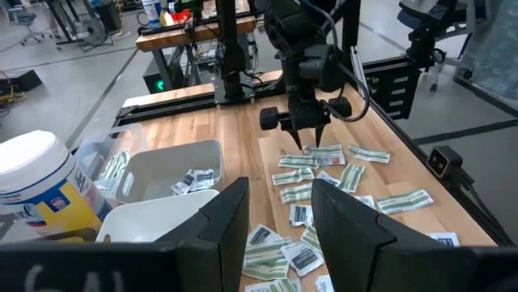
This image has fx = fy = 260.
Determine whether the small packet at (x=304, y=259) is narrower than 0.97 inches. Answer in JSON.
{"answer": false}
Along the viewing direction, how far away is the small packet at (x=304, y=259)? In inches, please. Answer in JSON.
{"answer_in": 15.8}
